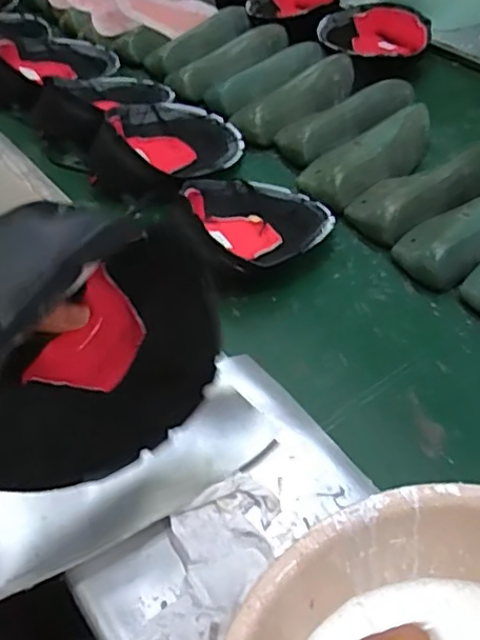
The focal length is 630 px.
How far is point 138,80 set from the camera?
3.780 feet

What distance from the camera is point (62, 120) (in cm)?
100.6

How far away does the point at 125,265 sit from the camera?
1.477 feet

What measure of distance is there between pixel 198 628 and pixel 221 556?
0.058 metres

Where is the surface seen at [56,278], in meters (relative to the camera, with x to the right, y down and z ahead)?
(-0.095, -0.022, 0.333)

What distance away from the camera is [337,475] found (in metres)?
0.563

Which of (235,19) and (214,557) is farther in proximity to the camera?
(235,19)

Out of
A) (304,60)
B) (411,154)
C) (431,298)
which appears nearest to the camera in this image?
(431,298)

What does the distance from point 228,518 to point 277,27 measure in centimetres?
96.7

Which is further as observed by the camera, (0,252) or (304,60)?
(304,60)

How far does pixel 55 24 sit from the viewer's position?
1.373 metres

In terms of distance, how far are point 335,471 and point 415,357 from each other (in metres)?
0.194

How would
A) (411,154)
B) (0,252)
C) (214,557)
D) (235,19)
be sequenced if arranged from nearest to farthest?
(0,252)
(214,557)
(411,154)
(235,19)

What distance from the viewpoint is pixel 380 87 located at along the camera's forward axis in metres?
0.978

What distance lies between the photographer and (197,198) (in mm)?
843

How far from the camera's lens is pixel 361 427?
2.085 feet

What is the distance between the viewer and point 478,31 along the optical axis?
1.265 meters

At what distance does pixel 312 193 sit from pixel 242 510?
491mm

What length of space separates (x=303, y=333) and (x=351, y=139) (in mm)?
357

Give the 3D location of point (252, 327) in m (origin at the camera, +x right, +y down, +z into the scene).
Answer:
(0.014, 0.009, 0.726)

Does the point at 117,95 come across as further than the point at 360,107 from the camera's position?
Yes

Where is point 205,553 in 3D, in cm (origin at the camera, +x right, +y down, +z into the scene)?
(-2.7, 18.7, 50.7)

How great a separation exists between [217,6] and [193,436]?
102.5 centimetres
